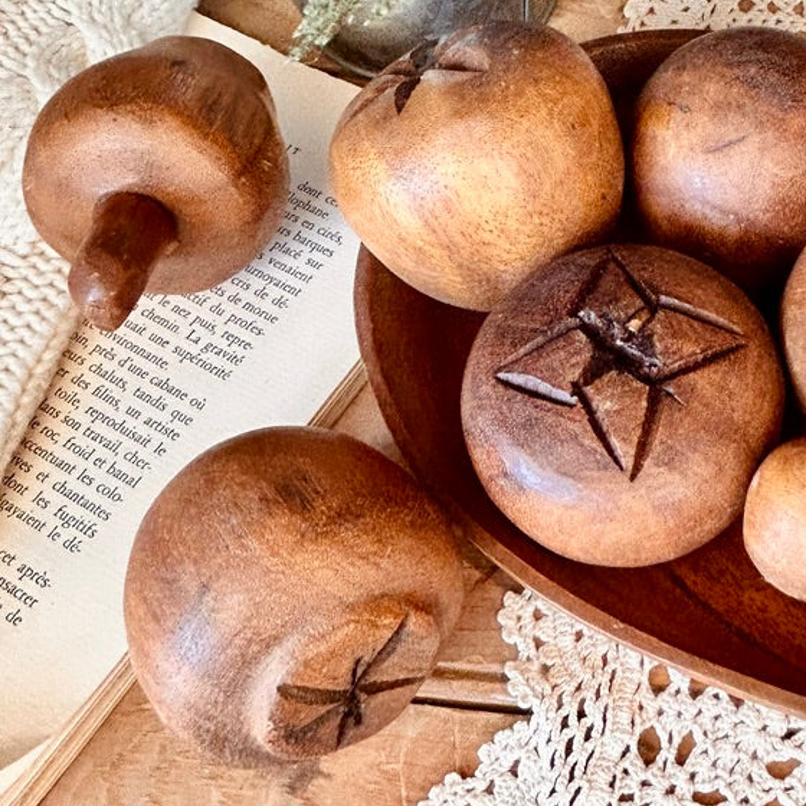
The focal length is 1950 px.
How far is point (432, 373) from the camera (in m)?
0.41
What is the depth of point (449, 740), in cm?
39.8
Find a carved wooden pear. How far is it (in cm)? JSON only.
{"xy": [157, 171], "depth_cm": 41.1}
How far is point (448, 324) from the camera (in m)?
0.42
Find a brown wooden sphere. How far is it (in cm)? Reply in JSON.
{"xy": [288, 596], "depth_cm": 35.4}
